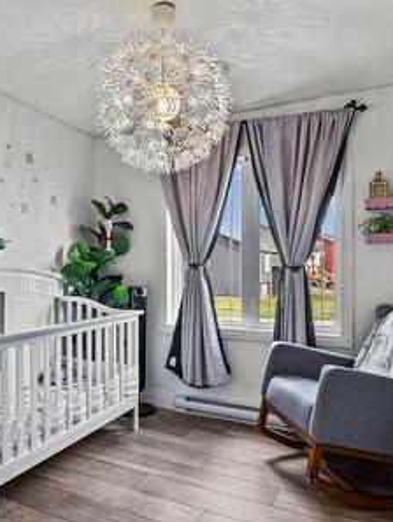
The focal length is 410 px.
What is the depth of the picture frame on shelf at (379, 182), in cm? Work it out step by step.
Edges: (378, 169), (378, 197)
Actual size ≈ 17.8 cm
Apparent size = 197 - 169 = 28 px
Depth = focal length · actual size / apparent size = 410 · 17.8 / 28 = 260.6 cm
